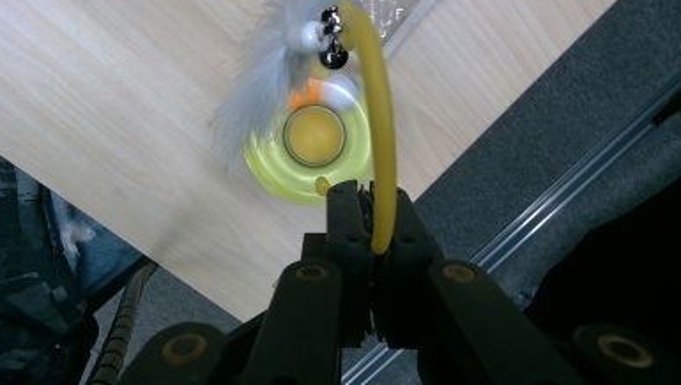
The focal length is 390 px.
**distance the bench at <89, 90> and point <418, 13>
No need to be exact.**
10 inches

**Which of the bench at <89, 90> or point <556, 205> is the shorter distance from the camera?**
the bench at <89, 90>

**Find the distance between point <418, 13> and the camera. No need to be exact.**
12 inches

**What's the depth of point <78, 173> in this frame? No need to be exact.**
12 inches

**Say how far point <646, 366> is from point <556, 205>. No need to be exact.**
49 inches

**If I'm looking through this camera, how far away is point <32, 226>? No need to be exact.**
12 inches

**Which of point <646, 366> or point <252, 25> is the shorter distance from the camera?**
point <646, 366>

